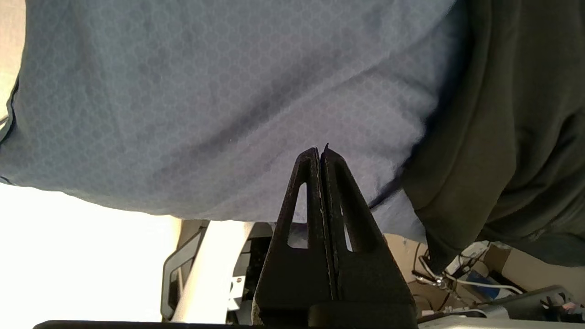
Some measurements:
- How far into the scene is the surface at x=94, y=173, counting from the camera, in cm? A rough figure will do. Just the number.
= 20
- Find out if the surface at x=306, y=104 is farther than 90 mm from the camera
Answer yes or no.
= Yes.
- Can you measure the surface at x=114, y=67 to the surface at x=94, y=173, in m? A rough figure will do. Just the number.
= 0.08
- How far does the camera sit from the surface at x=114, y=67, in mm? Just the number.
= 163
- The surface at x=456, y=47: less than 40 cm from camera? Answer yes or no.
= Yes.
